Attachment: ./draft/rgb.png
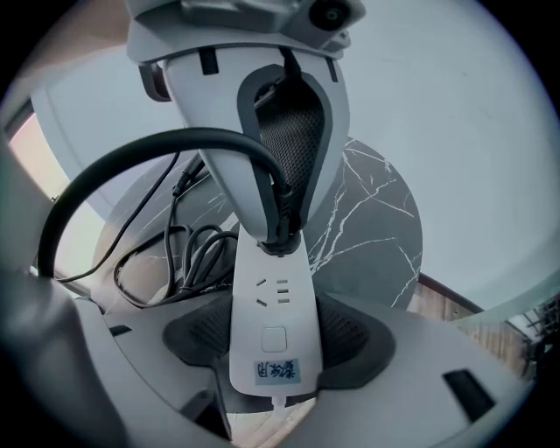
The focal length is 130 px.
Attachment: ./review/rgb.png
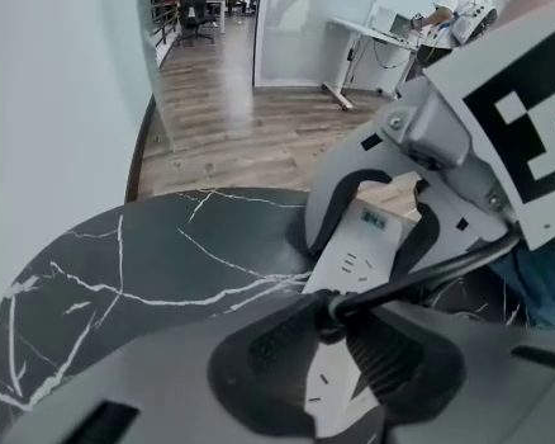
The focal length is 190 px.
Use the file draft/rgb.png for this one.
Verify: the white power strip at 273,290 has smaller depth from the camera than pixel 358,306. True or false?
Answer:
false
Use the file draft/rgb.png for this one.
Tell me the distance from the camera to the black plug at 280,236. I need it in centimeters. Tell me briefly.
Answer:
Maybe 8.2cm.
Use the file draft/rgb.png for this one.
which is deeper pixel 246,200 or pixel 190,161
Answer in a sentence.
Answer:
Pixel 190,161 is deeper.
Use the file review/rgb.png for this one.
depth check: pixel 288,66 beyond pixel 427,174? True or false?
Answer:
true
